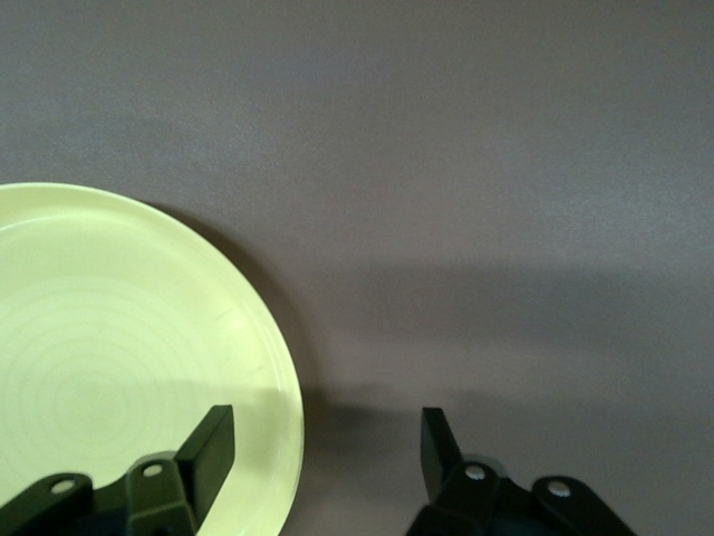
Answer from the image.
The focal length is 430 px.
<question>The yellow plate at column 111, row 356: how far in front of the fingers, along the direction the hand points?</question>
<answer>The yellow plate at column 111, row 356: 13 millimetres.</answer>
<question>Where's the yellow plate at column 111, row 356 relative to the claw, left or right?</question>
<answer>Left, I think.</answer>
